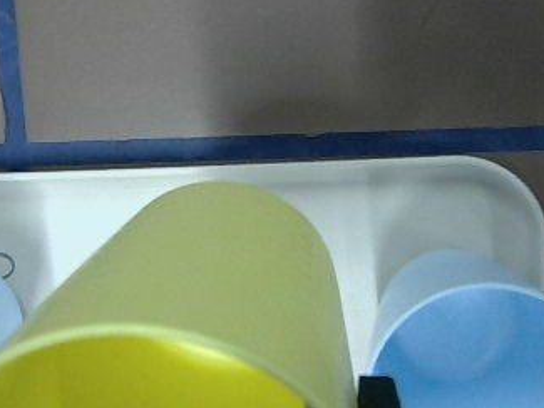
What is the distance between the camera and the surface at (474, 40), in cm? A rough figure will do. 30 cm
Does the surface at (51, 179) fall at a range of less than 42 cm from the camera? yes
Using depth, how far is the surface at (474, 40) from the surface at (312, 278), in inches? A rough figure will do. 7 in
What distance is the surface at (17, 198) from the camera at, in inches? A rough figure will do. 13 in
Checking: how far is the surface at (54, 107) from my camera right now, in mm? 320 mm
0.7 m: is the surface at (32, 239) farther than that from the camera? no
